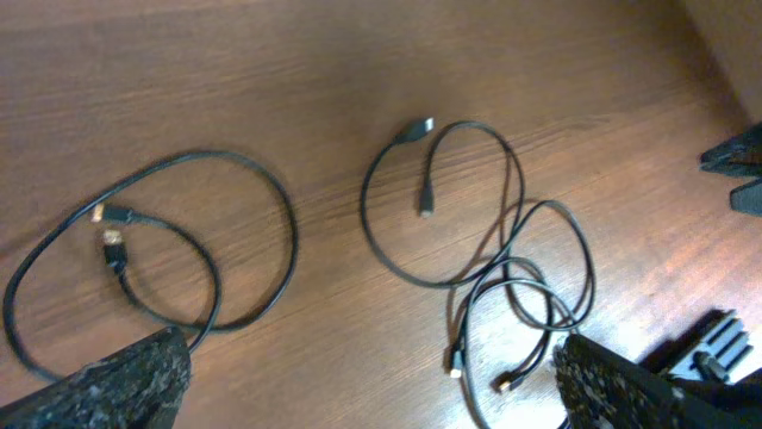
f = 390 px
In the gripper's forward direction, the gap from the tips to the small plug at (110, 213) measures 22 cm.
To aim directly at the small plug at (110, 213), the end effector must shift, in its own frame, down.
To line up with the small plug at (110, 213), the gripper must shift left.
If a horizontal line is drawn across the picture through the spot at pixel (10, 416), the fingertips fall above it.
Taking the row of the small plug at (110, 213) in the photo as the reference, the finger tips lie below it.
